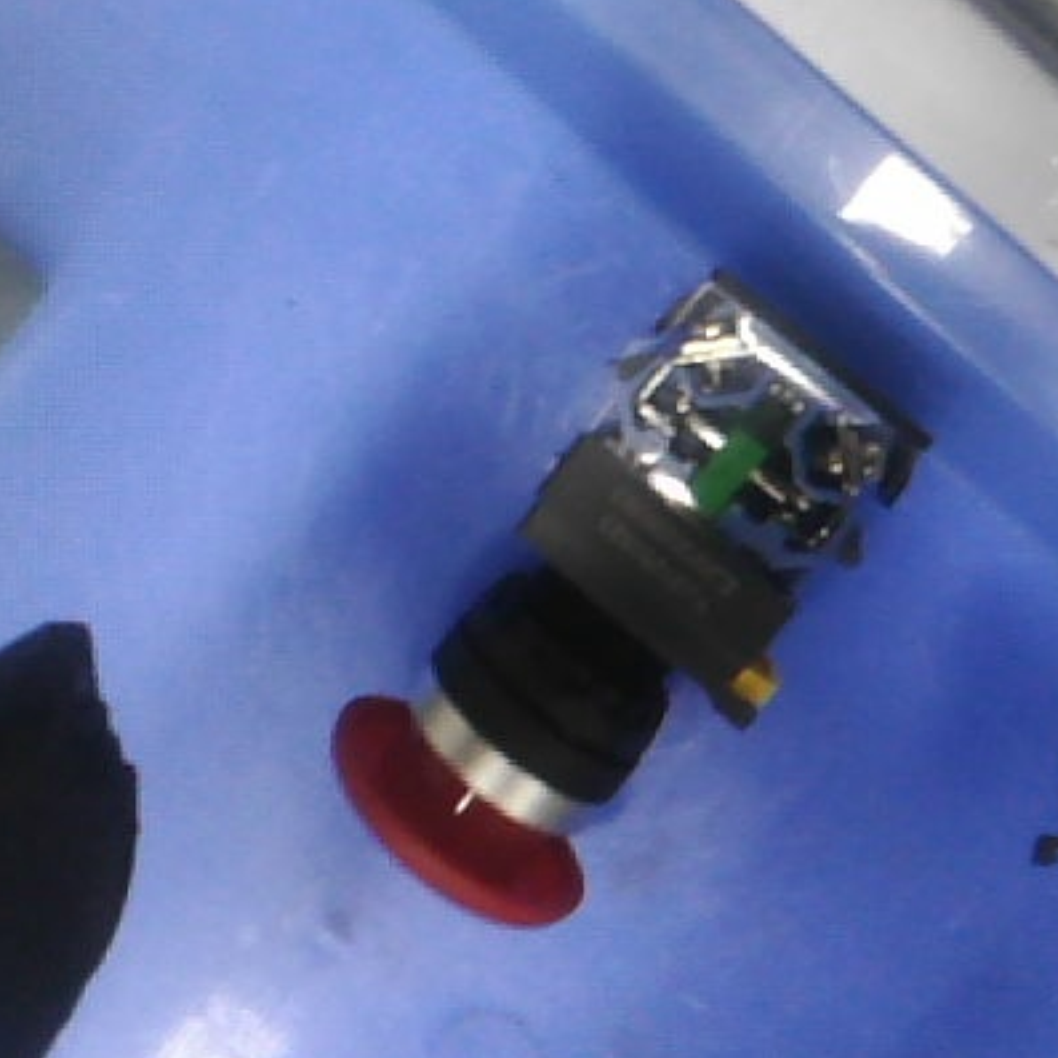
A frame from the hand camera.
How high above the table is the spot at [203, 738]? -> 0.000 m.
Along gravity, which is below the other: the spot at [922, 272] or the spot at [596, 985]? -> The spot at [596, 985].
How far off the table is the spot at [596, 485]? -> 0.031 m.
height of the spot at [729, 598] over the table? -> 0.032 m.
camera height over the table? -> 0.183 m.
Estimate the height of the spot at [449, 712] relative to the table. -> 0.032 m.
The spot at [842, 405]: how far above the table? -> 0.029 m.
